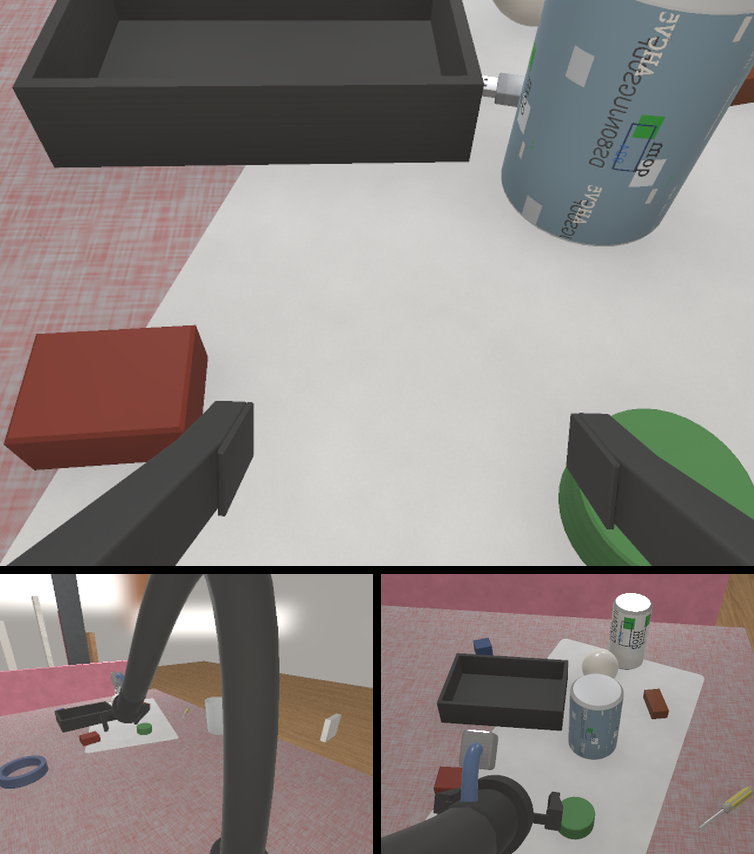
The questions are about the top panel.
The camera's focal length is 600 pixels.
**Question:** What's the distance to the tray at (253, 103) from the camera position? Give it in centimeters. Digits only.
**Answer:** 25.5

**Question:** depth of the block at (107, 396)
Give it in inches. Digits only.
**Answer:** 7.2

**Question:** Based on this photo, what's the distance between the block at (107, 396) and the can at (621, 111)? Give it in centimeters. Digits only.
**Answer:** 18.8

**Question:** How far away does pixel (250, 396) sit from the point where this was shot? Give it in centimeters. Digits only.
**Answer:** 21.1

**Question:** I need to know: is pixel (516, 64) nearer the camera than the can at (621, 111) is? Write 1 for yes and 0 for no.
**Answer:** 0

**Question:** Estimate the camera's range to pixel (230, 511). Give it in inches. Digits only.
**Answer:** 7.4

